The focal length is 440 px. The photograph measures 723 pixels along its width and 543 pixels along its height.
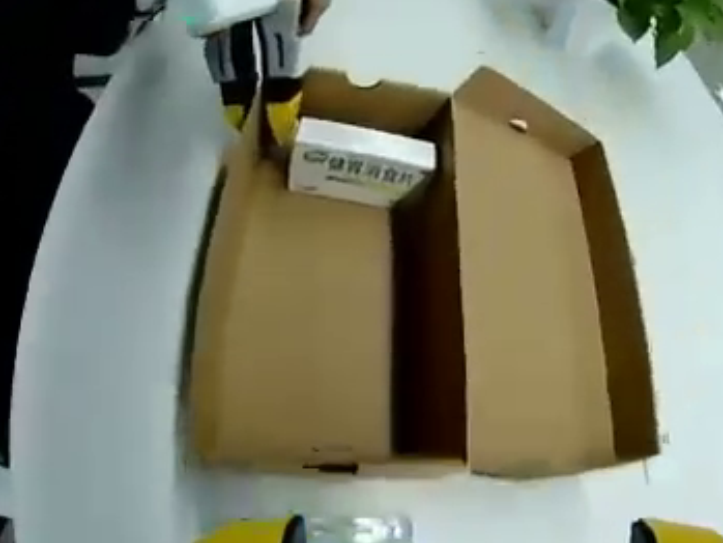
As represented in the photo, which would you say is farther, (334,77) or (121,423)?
(334,77)

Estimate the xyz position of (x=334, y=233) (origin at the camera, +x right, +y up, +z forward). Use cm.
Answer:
(-2.3, 3.3, 37.1)

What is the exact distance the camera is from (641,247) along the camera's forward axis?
456 mm

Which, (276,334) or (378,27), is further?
(378,27)

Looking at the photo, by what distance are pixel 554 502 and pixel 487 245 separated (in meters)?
0.225

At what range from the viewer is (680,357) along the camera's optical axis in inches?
15.69

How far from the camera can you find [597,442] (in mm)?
272

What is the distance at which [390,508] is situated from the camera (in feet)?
0.930

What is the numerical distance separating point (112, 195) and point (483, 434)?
36.2 cm

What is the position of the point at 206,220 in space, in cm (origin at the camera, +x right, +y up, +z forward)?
(-13.4, 4.5, 35.6)

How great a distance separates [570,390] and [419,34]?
49.7 centimetres

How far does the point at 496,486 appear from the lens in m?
0.303

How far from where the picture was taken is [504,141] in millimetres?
354

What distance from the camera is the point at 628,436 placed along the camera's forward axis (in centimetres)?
27.0

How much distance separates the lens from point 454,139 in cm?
32.5

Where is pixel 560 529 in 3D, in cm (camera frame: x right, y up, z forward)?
(16.1, -21.8, 29.3)

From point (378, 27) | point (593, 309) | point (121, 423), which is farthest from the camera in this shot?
point (378, 27)

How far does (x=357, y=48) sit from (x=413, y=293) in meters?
0.336

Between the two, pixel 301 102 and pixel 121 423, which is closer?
pixel 121 423

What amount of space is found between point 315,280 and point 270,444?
0.431ft

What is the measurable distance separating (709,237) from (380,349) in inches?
21.94

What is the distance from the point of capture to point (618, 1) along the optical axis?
0.452 m

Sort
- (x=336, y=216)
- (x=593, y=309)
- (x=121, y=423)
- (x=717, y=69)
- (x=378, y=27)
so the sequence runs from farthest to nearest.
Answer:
(x=717, y=69) > (x=378, y=27) > (x=336, y=216) > (x=593, y=309) > (x=121, y=423)
